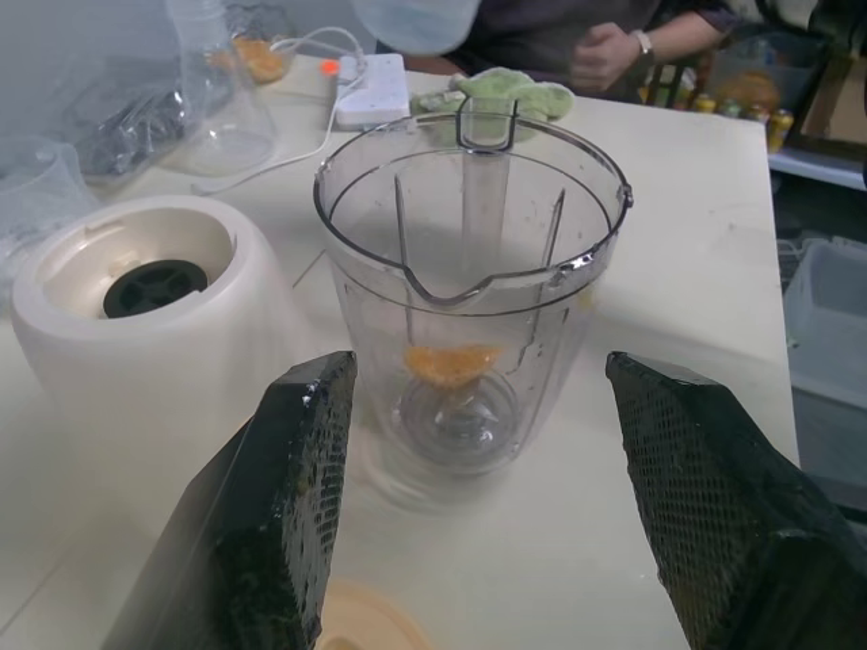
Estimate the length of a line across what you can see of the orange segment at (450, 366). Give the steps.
Physical span ≈ 3.4 cm
Endpoints: (409, 368), (492, 366)
Span in the image = sqrt((492 - 409)^2 + (368 - 366)^2) = 83 px
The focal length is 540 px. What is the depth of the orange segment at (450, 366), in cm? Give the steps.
Distance = focal length * physical span / span in the image = 540 * 3.4 / 83 = 22.1 cm
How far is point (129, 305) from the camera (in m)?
0.245
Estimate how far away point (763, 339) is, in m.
0.398
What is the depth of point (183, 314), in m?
0.215
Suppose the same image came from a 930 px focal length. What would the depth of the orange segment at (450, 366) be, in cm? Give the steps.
Distance = focal length * physical span / span in the image = 930 * 3.4 / 83 = 38.1 cm
